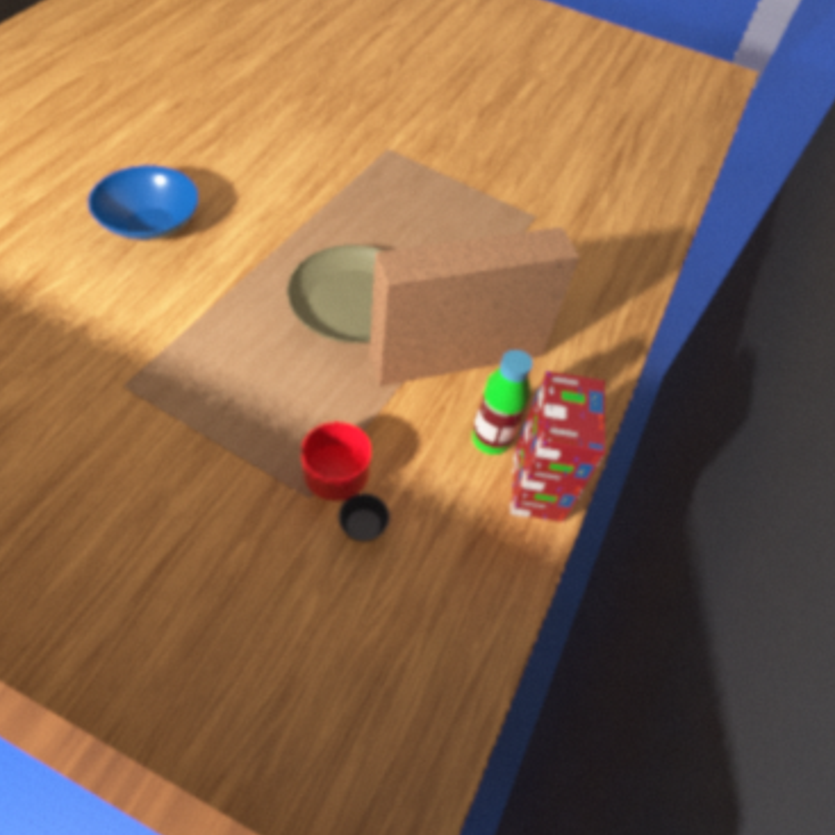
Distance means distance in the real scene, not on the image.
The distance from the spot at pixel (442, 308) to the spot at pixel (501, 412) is 12.8 centimeters.
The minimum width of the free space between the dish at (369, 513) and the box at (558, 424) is 13.1 centimeters.
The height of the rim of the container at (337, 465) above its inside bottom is 4.3 centimeters.
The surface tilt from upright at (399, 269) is 89 deg.
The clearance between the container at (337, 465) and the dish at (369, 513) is 0.8 centimeters.
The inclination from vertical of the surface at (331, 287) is 89 deg.
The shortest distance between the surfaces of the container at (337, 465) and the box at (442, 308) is 9.0 centimeters.
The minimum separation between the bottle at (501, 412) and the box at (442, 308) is 7.3 centimeters.
